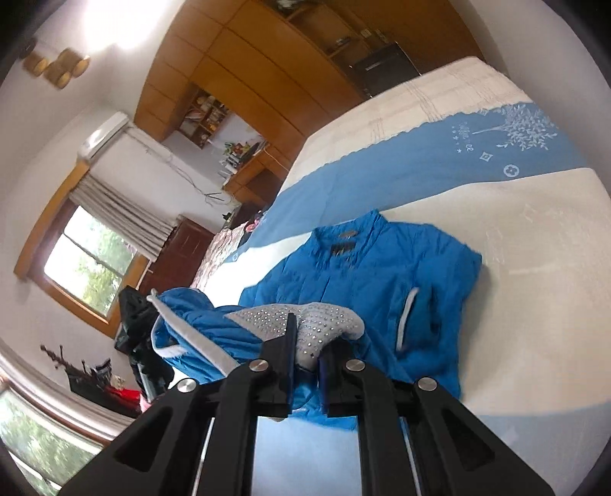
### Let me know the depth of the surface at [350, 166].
roughly 60.5 cm

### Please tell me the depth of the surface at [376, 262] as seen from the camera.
roughly 33.5 cm

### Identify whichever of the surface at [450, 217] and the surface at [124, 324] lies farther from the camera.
the surface at [450, 217]

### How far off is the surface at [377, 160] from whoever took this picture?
roughly 52.7 cm

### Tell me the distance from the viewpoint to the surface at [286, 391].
roughly 7.0 cm

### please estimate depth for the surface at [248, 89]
roughly 161.9 cm

